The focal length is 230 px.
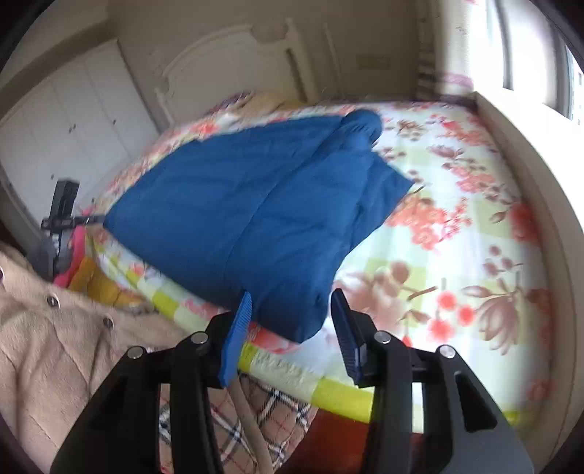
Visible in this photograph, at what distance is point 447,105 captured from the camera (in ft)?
1.23

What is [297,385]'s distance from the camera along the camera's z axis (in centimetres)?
15.0

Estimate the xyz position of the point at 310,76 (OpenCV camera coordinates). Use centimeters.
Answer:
(10.9, -93.9, 104.0)

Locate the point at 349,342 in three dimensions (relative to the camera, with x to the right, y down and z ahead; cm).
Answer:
(2.3, 4.1, 8.1)

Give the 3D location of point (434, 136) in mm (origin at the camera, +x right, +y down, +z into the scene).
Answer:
(256, -186, 315)

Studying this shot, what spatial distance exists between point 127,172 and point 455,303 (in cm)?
92.8

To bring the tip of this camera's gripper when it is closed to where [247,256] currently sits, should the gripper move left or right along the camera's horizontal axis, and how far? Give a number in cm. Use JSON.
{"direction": "left", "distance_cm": 3.6}

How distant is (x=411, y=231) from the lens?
207 millimetres

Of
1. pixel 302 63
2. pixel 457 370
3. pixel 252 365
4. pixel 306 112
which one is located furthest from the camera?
pixel 302 63

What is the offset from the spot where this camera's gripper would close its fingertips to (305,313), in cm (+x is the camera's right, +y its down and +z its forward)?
(0.8, 1.2, 1.4)

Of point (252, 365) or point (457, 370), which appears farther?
point (252, 365)

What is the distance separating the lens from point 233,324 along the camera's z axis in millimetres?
85

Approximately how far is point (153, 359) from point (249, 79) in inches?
62.79

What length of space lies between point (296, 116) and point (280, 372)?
578 mm

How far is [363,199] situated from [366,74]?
3.826 ft

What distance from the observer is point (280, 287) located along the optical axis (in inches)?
6.01

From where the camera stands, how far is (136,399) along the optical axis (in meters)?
0.04

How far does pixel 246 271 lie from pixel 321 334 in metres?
0.08

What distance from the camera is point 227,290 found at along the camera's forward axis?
17.6 centimetres

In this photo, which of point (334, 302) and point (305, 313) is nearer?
point (334, 302)

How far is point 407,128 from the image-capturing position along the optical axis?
1.163 ft

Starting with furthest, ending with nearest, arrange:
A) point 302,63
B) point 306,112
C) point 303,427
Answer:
point 302,63 → point 306,112 → point 303,427

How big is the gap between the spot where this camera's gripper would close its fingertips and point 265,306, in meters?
0.03

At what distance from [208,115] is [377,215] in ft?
4.26

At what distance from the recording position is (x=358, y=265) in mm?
201

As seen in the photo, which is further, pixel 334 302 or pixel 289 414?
pixel 289 414

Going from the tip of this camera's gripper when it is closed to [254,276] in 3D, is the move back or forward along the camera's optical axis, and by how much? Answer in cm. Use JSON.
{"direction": "forward", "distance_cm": 3.4}
